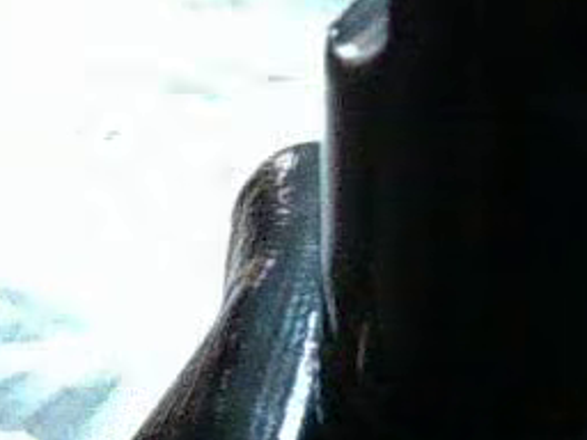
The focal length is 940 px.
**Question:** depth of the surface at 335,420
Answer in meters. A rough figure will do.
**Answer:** Approx. 0.06 m

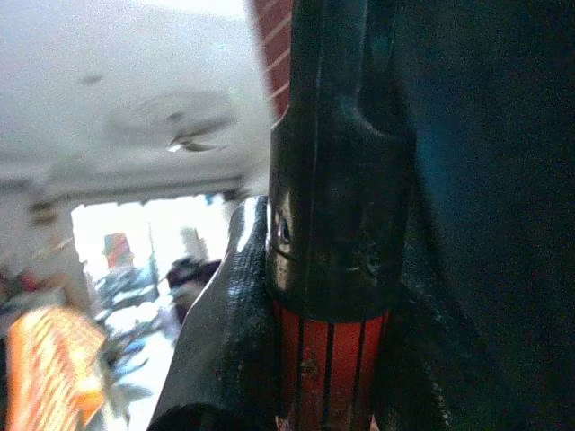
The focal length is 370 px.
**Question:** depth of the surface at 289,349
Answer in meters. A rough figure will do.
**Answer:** Approx. 0.06 m

